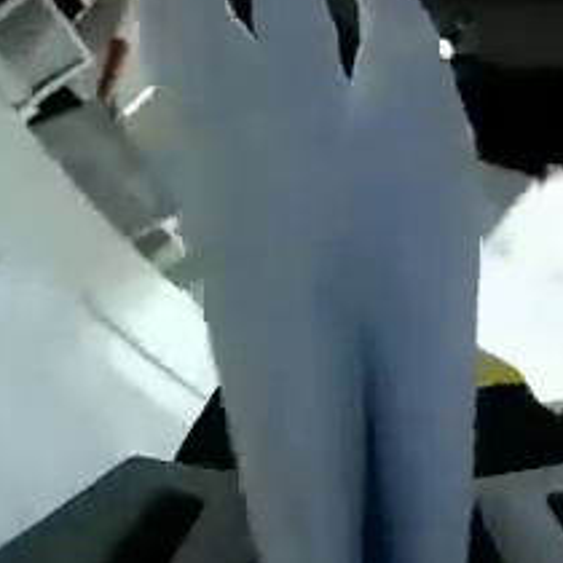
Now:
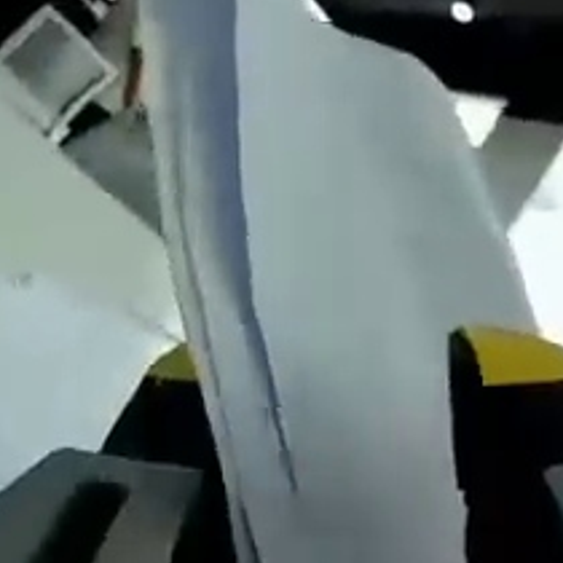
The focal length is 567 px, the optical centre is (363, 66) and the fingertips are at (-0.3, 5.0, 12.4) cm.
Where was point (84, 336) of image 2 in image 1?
[43, 326]
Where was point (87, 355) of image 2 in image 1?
[45, 346]
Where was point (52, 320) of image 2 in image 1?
[16, 306]
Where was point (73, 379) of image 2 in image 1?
[33, 368]
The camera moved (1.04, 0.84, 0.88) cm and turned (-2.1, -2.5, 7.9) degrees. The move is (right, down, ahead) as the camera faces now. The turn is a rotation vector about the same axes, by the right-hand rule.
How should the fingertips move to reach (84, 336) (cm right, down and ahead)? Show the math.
Same point in image 1: (43, 326)
Lens distortion: too large to triangulate
Depth by eye: about 28.5 cm
Right of the camera: about -16.9 cm
Down from the camera: about 16.4 cm
From the fingertips = (right, down, depth) - fingertips = (-16.9, 16.4, 28.5) - (-0.3, 5.0, 12.4) = (-16.6, 11.4, 16.1) cm
Between the fingers? no
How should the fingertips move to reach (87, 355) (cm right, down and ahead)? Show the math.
Same point in image 1: (45, 346)
Lens distortion: too large to triangulate
Depth by eye: about 26.4 cm
Right of the camera: about -15.7 cm
Down from the camera: about 16.4 cm
From the fingertips = (right, down, depth) - fingertips = (-15.7, 16.4, 26.4) - (-0.3, 5.0, 12.4) = (-15.4, 11.4, 14.0) cm
Between the fingers? no
